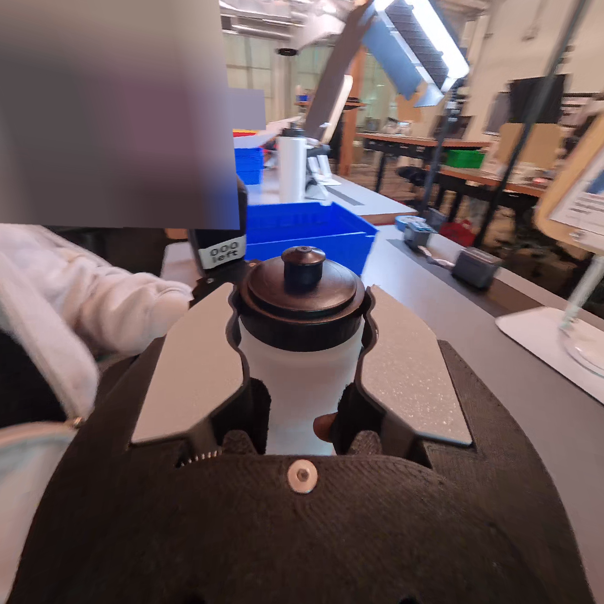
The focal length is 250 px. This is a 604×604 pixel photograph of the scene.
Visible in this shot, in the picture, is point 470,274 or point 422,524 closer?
point 422,524

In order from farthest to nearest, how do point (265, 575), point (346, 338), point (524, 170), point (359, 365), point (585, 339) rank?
point (524, 170), point (585, 339), point (346, 338), point (359, 365), point (265, 575)

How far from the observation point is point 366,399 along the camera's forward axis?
70 millimetres

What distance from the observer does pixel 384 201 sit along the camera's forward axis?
0.917 m

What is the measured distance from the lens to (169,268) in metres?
0.536

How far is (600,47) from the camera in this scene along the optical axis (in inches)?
120.15

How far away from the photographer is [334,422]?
0.258m

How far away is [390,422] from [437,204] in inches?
112.87

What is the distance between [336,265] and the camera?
134 millimetres

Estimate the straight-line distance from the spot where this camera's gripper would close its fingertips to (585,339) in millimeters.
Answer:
520

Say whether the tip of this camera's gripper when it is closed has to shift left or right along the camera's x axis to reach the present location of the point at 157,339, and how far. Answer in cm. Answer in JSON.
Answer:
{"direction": "left", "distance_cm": 4.9}

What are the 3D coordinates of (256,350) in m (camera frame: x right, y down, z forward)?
(-0.058, 0.062, 0.325)

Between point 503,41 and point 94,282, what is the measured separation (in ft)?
20.760

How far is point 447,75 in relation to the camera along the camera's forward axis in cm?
64.9

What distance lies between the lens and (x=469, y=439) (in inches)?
2.40

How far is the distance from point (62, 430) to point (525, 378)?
19.44 inches

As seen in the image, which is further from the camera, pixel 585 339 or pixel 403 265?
pixel 403 265

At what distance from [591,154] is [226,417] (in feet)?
1.768

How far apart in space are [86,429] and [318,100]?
129.3 centimetres

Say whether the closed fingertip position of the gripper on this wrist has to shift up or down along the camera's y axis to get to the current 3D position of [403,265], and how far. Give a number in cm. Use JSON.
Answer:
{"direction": "up", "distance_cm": 7.7}

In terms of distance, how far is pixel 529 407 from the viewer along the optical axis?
0.308 meters

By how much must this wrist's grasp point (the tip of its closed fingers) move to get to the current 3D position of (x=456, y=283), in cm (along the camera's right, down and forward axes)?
(33.0, -3.1, 39.4)

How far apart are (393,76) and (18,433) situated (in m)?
1.158

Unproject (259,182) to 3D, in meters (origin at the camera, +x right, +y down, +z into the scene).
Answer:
(-0.176, -0.497, 1.055)

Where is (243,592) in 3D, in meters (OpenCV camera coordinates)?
(-0.009, 0.043, 0.037)

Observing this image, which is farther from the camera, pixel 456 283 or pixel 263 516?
pixel 456 283

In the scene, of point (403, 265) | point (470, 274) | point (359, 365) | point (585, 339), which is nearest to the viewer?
point (359, 365)
